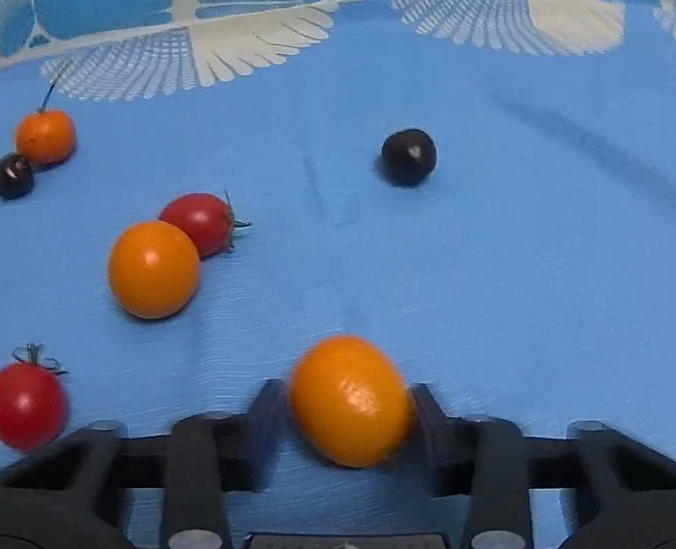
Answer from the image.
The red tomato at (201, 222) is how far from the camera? 0.213 m.
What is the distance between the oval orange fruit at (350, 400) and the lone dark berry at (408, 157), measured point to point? 0.148 m.
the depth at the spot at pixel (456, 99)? 0.308 m.
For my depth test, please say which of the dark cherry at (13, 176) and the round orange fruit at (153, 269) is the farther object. The dark cherry.
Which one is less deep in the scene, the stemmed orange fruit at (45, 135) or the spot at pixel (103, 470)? The spot at pixel (103, 470).
